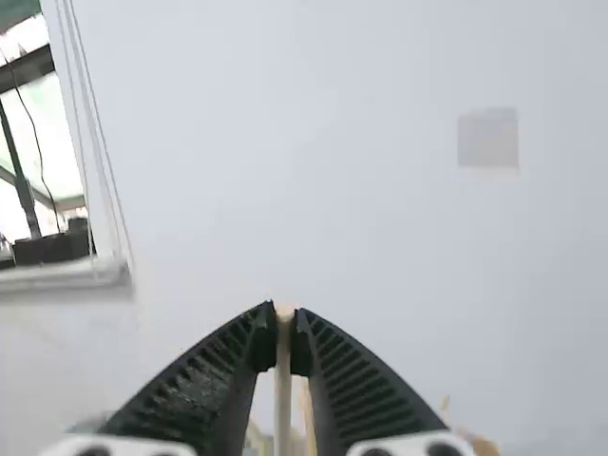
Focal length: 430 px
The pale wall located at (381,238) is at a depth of 52.1 cm.
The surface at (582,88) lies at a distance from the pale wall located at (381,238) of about 25.2 cm.
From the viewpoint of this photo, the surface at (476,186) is 46.2 cm away.
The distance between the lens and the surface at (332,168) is 52.3 cm.
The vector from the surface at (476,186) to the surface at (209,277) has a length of 38.4 cm.
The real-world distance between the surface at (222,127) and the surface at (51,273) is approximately 41.9 cm.
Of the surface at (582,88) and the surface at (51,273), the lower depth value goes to the surface at (582,88).
